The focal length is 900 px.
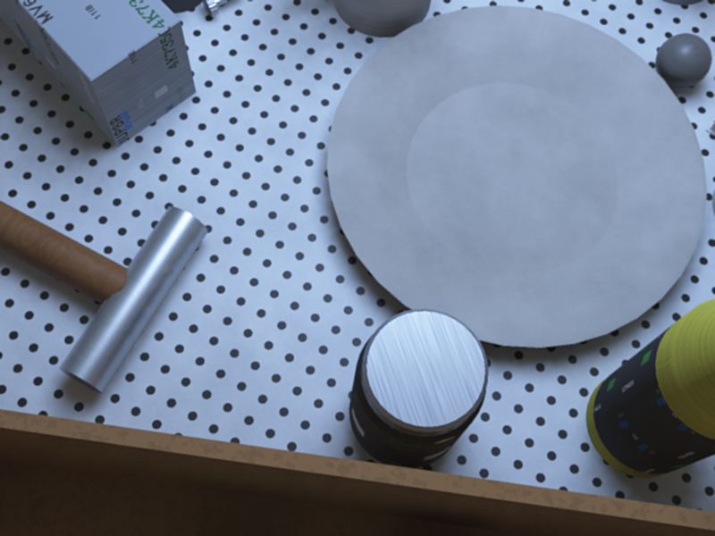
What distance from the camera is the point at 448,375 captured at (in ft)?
1.352

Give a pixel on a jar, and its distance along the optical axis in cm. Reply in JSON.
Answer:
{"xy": [416, 388], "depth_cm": 40.9}

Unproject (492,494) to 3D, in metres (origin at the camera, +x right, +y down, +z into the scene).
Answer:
(0.056, 0.094, 0.375)

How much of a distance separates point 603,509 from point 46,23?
0.383m

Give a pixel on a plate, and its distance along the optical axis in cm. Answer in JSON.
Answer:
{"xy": [517, 175], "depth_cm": 56.0}

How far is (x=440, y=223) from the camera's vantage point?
0.546 meters

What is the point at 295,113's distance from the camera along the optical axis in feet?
1.881

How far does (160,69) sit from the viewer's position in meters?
0.527

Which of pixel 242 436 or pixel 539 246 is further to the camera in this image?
pixel 539 246

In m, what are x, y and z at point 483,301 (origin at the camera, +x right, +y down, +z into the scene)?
(0.073, 0.019, 0.521)

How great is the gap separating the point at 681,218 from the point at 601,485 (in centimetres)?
16.8

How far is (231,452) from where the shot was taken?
37.6cm

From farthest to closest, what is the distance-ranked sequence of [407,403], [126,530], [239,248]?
[239,248] > [126,530] > [407,403]

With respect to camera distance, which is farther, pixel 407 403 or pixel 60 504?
pixel 60 504

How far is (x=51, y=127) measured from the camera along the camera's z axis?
0.561m

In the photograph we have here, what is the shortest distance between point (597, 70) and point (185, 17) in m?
0.272

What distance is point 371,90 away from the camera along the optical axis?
564 mm

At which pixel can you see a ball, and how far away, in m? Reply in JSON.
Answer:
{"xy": [684, 60], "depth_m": 0.565}

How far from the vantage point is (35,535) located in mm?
471

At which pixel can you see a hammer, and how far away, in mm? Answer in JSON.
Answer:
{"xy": [105, 283], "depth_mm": 500}

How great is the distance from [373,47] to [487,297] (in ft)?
0.621
